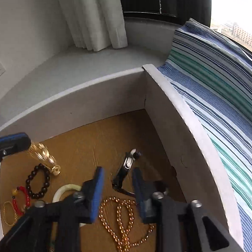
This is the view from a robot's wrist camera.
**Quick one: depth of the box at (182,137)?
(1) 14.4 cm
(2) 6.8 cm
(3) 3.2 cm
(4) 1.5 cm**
1

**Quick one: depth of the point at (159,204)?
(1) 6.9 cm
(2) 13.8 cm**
1

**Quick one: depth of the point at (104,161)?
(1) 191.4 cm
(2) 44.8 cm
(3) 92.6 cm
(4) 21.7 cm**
4

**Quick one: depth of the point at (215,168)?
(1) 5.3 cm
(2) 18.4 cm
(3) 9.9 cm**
3

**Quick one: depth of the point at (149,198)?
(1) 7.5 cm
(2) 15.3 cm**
1

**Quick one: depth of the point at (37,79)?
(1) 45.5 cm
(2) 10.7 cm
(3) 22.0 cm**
1

